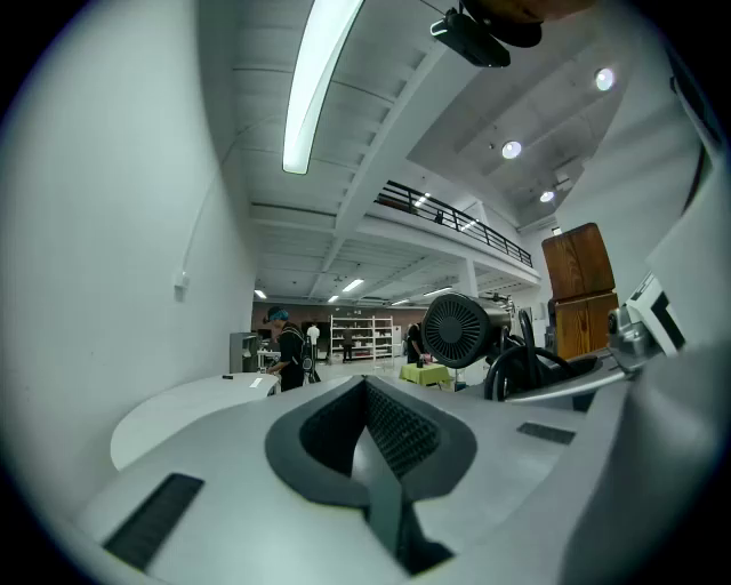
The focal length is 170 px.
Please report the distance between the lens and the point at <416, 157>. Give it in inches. Its depth is about 129.5 inches.
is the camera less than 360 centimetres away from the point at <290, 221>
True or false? true
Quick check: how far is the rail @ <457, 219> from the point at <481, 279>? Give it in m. Estimated: 2.087 metres.
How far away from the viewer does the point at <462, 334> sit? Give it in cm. Its depth is about 13.4 centimetres.
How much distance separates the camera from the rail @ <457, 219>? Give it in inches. Roughly 136.2 inches from the viewpoint.
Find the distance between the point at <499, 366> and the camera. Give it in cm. Around 10.9 centimetres.
